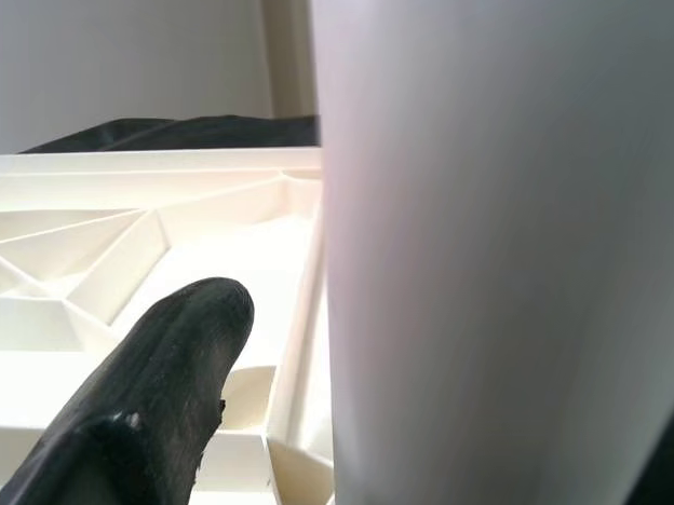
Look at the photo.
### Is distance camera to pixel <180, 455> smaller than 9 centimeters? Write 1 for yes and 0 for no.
1

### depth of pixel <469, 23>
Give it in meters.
Roughly 0.063 meters from the viewpoint.

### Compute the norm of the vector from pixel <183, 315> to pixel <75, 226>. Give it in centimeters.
Around 22.5 centimeters, point to point.

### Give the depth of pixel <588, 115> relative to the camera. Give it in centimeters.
Roughly 4.6 centimeters.

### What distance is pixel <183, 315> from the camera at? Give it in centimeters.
7.6 centimeters from the camera.

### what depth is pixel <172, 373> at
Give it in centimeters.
Somewhere near 6.4 centimeters.

